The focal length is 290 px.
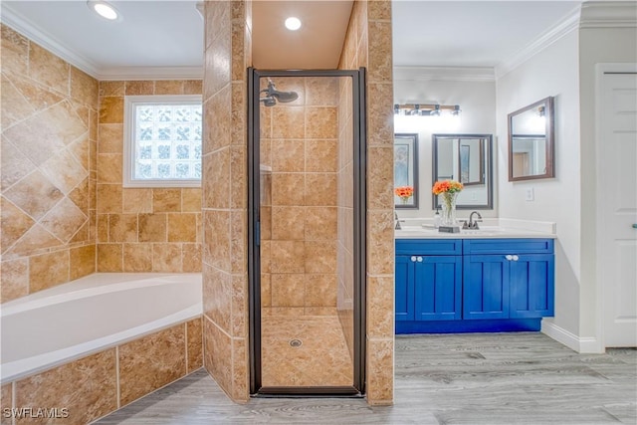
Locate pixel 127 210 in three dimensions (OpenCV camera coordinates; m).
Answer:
(-1.91, -0.02, 2.90)

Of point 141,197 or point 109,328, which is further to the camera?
point 141,197

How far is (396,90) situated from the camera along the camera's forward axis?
9.78 ft

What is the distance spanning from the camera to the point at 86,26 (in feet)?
7.43

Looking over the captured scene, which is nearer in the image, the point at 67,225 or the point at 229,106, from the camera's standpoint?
the point at 229,106

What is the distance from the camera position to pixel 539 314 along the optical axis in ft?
7.84

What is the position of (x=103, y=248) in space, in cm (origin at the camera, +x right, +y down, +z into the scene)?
(-216, 36, 290)

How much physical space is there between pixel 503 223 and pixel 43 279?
4.24 metres

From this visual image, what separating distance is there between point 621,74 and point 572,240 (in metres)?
1.30

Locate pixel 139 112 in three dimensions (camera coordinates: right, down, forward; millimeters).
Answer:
(-1814, -1011, 2939)

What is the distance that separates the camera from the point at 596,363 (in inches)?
79.4

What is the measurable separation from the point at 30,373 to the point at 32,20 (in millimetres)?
2512

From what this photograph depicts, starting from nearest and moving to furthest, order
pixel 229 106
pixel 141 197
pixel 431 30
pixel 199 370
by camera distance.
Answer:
pixel 229 106 < pixel 199 370 < pixel 431 30 < pixel 141 197

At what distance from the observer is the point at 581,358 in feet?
6.82

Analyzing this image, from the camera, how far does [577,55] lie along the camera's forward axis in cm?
217

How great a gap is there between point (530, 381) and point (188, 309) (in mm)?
2248

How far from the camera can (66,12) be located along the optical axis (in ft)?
6.90

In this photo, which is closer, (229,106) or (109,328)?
(229,106)

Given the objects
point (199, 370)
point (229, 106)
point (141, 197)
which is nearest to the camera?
point (229, 106)

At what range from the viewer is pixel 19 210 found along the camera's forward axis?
88.0 inches

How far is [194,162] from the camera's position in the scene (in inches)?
116

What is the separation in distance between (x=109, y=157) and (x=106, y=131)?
26 cm

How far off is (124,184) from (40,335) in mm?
1465
